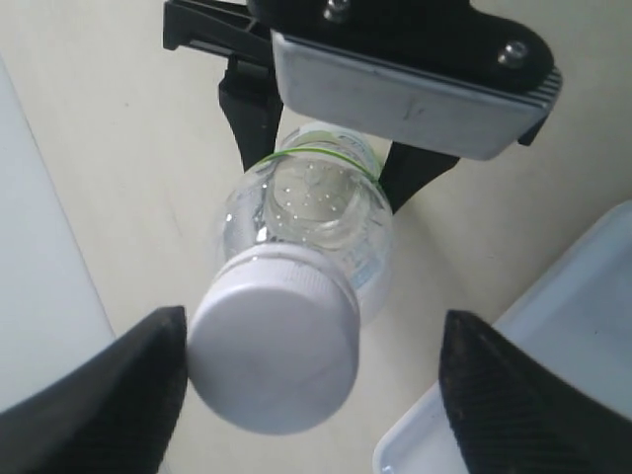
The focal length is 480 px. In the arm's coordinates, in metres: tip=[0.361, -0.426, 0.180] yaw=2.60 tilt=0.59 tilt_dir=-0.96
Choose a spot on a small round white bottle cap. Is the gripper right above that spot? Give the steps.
Small round white bottle cap: at (275, 330)
Where the gripper would land: (320, 344)
Error right in the picture ~ 0.000 m
Error up in the picture ~ 0.009 m
Picture right, in the arm's axes = (cos(yaw), sin(yaw)) = (cos(2.60), sin(2.60)) = (-0.857, 0.516)
Picture up, in the arm's axes = (-sin(yaw), cos(yaw)) = (-0.516, -0.857)
Move = error right * picture right + error up * picture up = 0.000 * (-0.857, 0.516) + 0.009 * (-0.516, -0.857) = (-0.005, -0.008) m
Target = tip + move = (0.361, -0.426) + (-0.005, -0.008) = (0.356, -0.434) m
Length of the move = sqrt((-0.005)**2 + (-0.008)**2) = 0.009 m
Lined up (within 0.02 m)? 0.009 < 0.02, so yes
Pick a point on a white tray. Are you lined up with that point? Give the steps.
White tray: at (571, 321)
Where the gripper would land: (320, 344)
Error right in the picture ~ 0.045 m
Error up in the picture ~ -0.045 m, after correcting for the viewing angle (in raw pixels, the point is above the landing spot)
Picture right, in the arm's axes = (cos(yaw), sin(yaw)) = (cos(2.60), sin(2.60)) = (-0.857, 0.516)
Picture up, in the arm's axes = (-sin(yaw), cos(yaw)) = (-0.516, -0.857)
Move = error right * picture right + error up * picture up = 0.045 * (-0.857, 0.516) + (-0.045) * (-0.516, -0.857) = (-0.015, 0.062) m
Target = tip + move = (0.361, -0.426) + (-0.015, 0.062) = (0.346, -0.364) m
Length of the move = sqrt((-0.015)**2 + 0.062**2) = 0.064 m
Lined up (within 0.02 m)? 0.064 >= 0.02, so no
